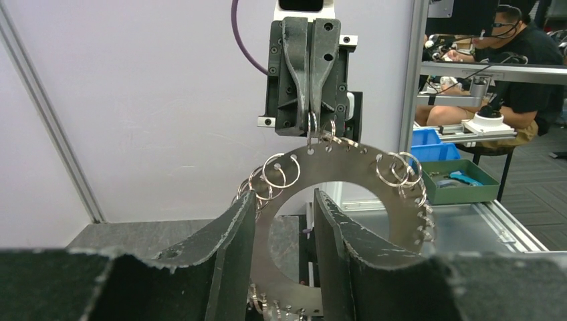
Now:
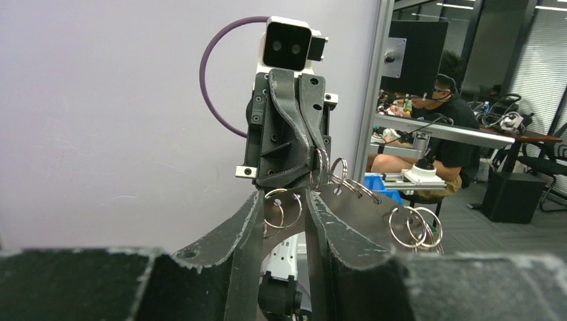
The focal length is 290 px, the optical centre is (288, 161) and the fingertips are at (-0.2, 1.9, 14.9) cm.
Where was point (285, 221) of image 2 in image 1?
[287, 180]
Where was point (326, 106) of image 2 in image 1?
[345, 50]
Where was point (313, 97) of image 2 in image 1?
[325, 45]
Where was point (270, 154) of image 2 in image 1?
[285, 106]
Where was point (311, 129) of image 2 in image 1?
[312, 87]
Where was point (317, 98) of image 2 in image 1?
[330, 46]
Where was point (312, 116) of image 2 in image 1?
[320, 69]
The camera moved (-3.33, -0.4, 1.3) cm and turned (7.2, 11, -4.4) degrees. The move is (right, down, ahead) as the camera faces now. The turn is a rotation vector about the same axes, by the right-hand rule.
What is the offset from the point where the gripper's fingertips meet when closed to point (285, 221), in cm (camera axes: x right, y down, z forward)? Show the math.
Match in image 1: (287, 180)
Lens distortion: small
Without the rotation = (287, 180) rotated by (-7.2, -11, 4.4) degrees = (227, 216)
Shift in x = 227 − 285 = -58 px
Pixels from centre = 227 − 288 = -61 px
Depth = (focal length × move right − pixels from centre × move ahead) ÷ shift = (290 × (-3.33) − (-61) × 1.3) ÷ (-58) = (-965.7 − (-79.3)) ÷ (-58) = -886.4 ÷ (-58) = 15.3 cm
Right of the camera = (x − centre x) × depth ÷ focal length = (285 − 288) × 15.3 ÷ 290 = -0.2 cm
Down from the camera = (y − centre y) × depth ÷ focal length = (221 − 161) × 15.3 ÷ 290 = 3.2 cm
From the fingertips = (right, down, depth) − fingertips = (-0.2, 3.2, 15.3) − (-0.2, 1.9, 14.9) = (0.0, 1.3, 0.4) cm
Between the fingers? maybe
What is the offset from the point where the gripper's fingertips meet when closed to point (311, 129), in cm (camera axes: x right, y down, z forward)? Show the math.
Match in image 1: (312, 87)
Lens distortion: small
Without the rotation = (312, 87) rotated by (-7.2, -11, 4.4) degrees = (260, 125)
Shift in x = 260 − 311 = -51 px
Pixels from centre = 260 − 288 = -28 px
Depth = (focal length × move right − pixels from centre × move ahead) ÷ shift = (290 × (-3.33) − (-28) × 1.3) ÷ (-51) = (-965.7 − (-36.4)) ÷ (-51) = -929.3 ÷ (-51) = 18.2 cm
Right of the camera = (x − centre x) × depth ÷ focal length = (311 − 288) × 18.2 ÷ 290 = 1.4 cm
Down from the camera = (y − centre y) × depth ÷ focal length = (129 − 161) × 18.2 ÷ 290 = -2.0 cm
From the fingertips = (right, down, depth) − fingertips = (1.4, -2.0, 18.2) − (-0.2, 1.9, 14.9) = (1.6, -3.9, 3.3) cm
Between the fingers? no
